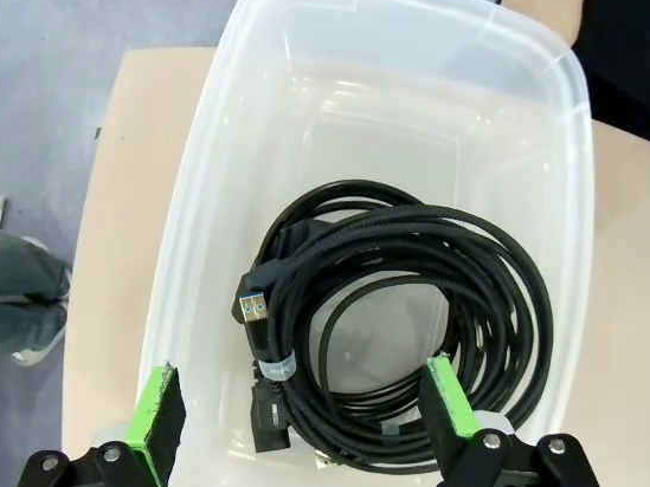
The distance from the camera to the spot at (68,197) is 118.8 cm.
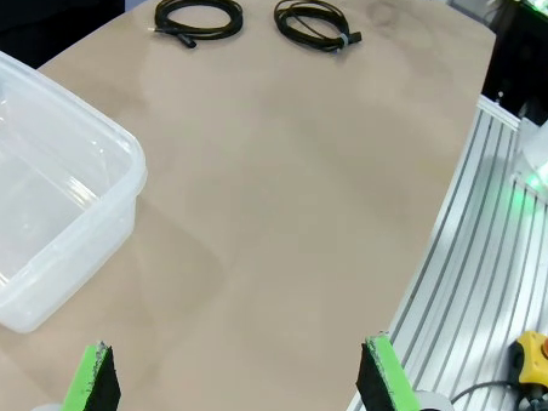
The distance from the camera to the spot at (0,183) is 44.9 cm.
